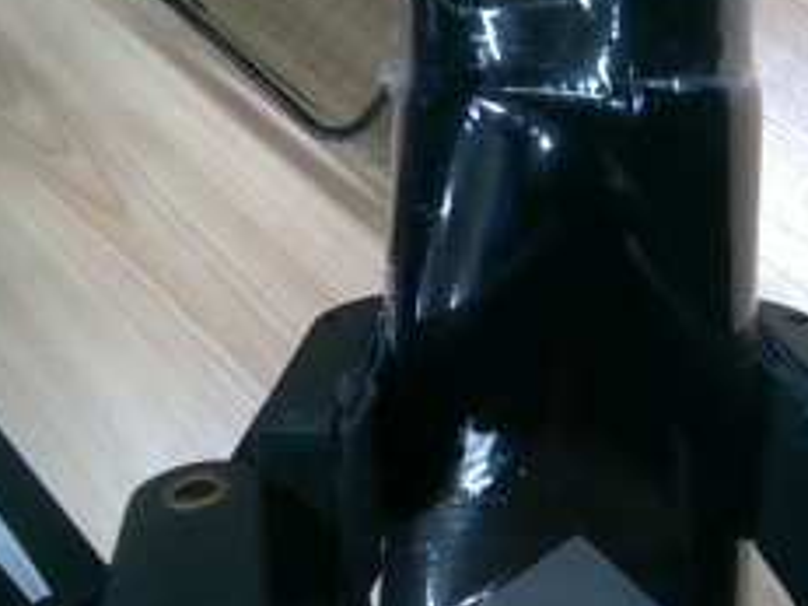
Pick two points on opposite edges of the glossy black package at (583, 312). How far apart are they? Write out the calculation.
Actual size ~ 3.9 cm
Edge pixels: (390, 307), (750, 317)
Size in the image = sqrt((750 - 390)**2 + (317 - 307)**2) = 360 px
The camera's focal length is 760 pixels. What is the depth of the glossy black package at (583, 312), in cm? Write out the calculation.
Distance = focal length * actual size / size in the image = 760 * 3.9 / 360 = 8.2 cm
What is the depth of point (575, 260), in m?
0.075
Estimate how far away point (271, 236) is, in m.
0.268
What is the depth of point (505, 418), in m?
0.078
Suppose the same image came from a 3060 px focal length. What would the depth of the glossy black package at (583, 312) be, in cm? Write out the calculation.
Distance = focal length * actual size / size in the image = 3060 * 3.9 / 360 = 33.1 cm
